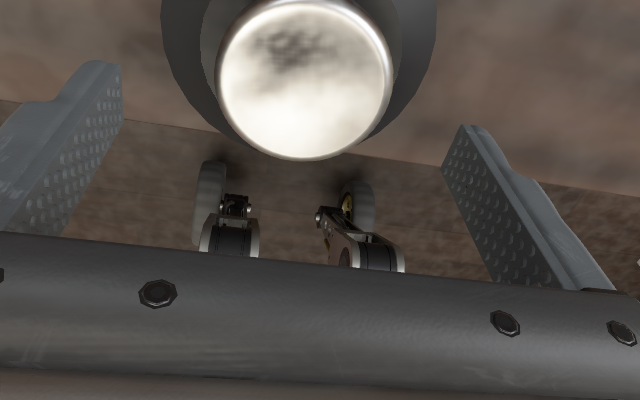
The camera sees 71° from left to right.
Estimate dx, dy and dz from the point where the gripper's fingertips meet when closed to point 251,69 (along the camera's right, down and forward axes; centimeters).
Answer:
(-1.4, -1.5, -0.8)

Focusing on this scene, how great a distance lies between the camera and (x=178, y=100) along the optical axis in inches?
9.07

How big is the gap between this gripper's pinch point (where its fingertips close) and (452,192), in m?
0.06

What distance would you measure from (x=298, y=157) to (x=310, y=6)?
53mm

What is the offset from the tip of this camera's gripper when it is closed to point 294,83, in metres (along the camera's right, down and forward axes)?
(-0.001, -0.012, -0.005)

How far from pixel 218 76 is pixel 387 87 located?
5.5cm

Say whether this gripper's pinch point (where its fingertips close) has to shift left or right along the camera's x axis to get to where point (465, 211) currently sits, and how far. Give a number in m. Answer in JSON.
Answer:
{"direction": "right", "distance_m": 0.054}

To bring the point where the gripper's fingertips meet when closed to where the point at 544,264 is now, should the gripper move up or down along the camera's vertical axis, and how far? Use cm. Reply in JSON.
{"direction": "down", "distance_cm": 4.1}

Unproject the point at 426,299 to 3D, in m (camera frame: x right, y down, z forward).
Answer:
(0.016, 0.015, 0.068)

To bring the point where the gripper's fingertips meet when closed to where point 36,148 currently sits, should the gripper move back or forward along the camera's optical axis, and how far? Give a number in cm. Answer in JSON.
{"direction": "back", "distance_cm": 5.5}

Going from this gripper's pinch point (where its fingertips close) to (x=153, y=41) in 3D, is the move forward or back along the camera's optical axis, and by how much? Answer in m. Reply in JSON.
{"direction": "forward", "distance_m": 0.061}

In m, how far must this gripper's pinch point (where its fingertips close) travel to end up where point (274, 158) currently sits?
1.00

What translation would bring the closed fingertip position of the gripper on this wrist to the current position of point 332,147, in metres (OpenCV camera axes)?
(0.012, 0.007, 0.012)

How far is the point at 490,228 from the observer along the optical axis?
0.417ft

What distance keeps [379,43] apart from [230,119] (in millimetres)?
55

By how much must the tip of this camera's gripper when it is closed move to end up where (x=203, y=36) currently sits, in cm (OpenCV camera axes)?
(-3.5, -3.3, 1.2)

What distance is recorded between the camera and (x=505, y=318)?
0.07 m

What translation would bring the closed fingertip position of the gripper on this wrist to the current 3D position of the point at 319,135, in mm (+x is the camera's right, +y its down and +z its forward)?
(7, 3, 8)

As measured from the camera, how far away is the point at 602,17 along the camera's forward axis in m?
0.22

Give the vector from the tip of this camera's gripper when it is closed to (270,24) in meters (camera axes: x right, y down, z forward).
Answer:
(-0.007, -0.026, -0.017)
